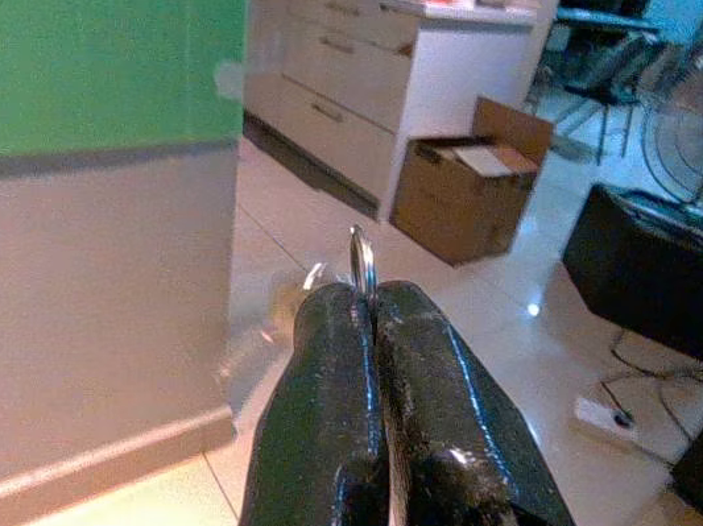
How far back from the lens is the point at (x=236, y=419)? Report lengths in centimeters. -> 97.2 cm from the camera.
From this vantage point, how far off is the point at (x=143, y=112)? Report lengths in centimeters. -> About 61.9 cm.
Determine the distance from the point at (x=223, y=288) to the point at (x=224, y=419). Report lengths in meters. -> Close to 0.271 m.
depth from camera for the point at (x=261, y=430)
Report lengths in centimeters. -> The camera is 6.5 cm from the point at (x=261, y=430).
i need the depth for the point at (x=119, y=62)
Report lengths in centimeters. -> It's roughly 57.7 cm from the lens.
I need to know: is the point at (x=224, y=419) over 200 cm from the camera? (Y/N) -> N.
